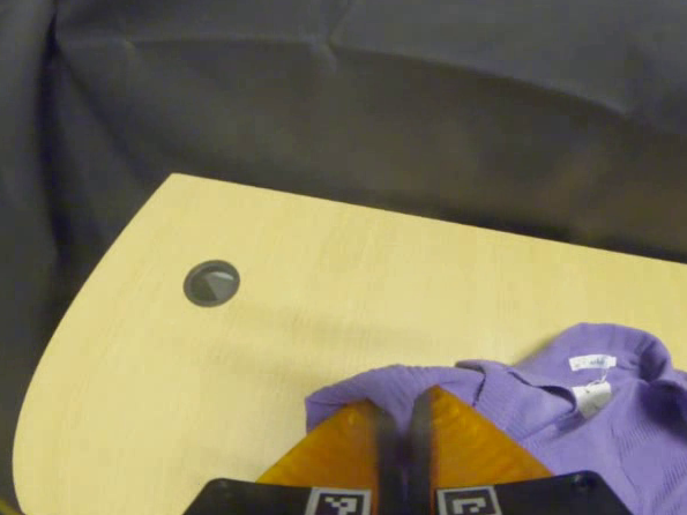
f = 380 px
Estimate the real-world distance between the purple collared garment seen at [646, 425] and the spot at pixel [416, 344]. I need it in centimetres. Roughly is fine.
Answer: About 24 centimetres.
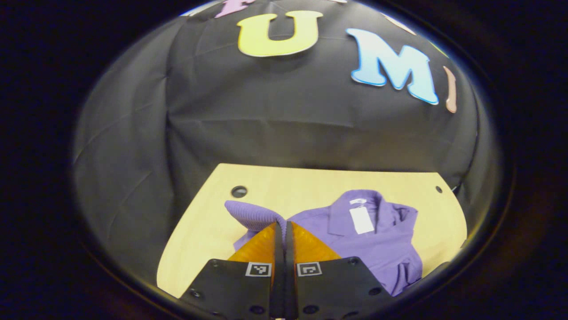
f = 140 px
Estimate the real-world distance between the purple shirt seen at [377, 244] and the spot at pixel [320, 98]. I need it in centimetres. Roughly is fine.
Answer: About 53 centimetres.
